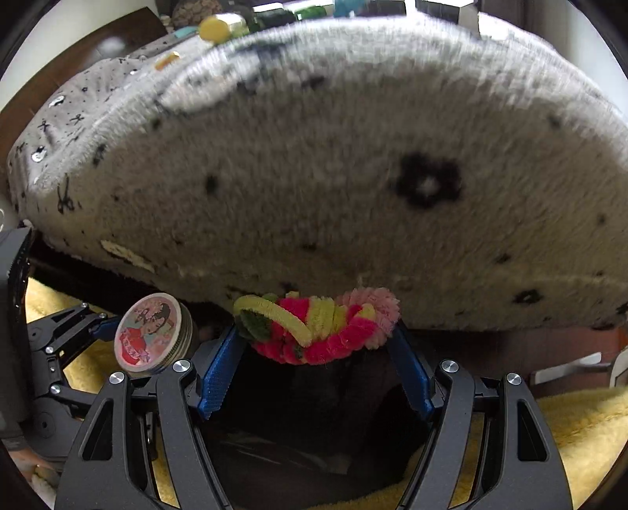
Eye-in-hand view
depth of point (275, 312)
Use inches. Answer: 4 inches
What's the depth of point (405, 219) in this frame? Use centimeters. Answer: 10 centimeters
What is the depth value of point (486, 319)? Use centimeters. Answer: 16 centimeters
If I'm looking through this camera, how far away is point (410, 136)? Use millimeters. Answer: 79 millimeters
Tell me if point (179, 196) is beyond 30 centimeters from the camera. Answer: no
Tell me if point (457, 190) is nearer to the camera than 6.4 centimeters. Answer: no
